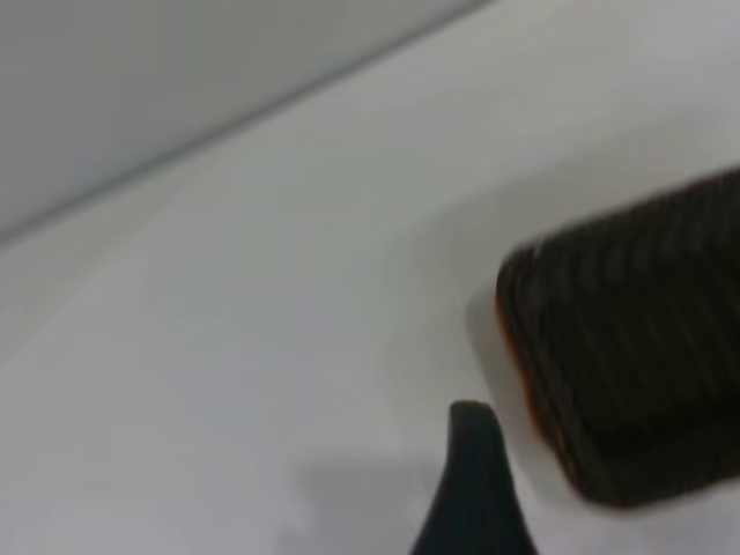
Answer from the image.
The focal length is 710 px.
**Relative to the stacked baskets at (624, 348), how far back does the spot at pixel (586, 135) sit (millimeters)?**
Looks like 108 mm.

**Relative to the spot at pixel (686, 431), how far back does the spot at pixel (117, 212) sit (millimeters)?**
Looks like 138 mm.

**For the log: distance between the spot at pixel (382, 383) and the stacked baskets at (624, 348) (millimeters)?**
202 mm or so.

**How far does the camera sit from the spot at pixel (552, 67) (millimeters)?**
Its depth is about 691 mm.

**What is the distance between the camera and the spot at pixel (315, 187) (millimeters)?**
It's roughly 667 mm from the lens.

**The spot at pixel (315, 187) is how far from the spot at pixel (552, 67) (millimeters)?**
Roughly 258 mm in a straight line.

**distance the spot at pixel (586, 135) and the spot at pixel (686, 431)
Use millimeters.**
The distance is about 288 mm.

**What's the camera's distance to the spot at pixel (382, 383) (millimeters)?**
The spot at pixel (382, 383) sits about 617 mm away.

